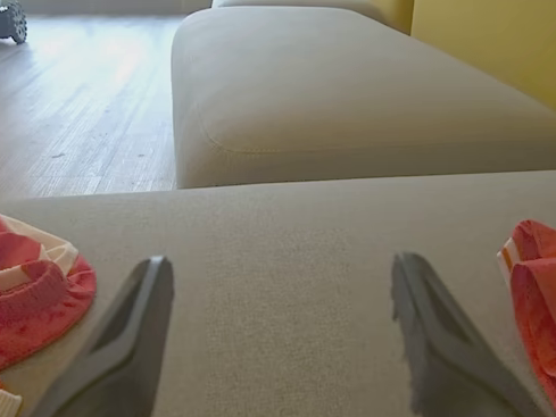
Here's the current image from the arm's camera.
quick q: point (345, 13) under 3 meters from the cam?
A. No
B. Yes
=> B
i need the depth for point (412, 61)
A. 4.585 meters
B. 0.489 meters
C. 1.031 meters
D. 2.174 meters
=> C
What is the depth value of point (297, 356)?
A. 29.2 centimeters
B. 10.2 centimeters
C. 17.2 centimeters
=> A
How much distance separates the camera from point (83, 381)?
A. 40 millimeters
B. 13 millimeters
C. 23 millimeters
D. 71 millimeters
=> D
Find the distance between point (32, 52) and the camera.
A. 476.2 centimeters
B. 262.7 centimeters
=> B
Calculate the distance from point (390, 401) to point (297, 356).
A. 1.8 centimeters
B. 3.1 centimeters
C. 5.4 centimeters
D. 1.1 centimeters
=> C
